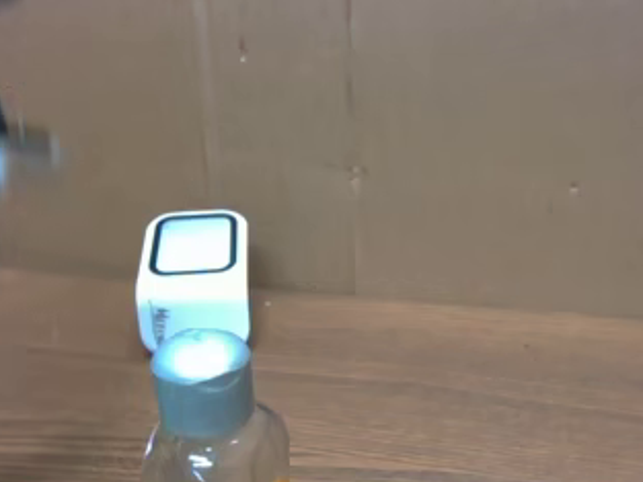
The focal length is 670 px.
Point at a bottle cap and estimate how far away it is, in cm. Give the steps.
Pixel: (202, 357)
Edges: (197, 332), (207, 436)
Size in pixels = √((207 - 197)² + (436 - 332)²) = 104 px
True size ≈ 3.3 cm
Depth = focal length × true size / size in pixels = 670 × 3.3 / 104 = 21.3 cm
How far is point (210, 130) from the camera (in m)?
0.632
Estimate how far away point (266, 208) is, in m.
0.650
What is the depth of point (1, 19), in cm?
64.4
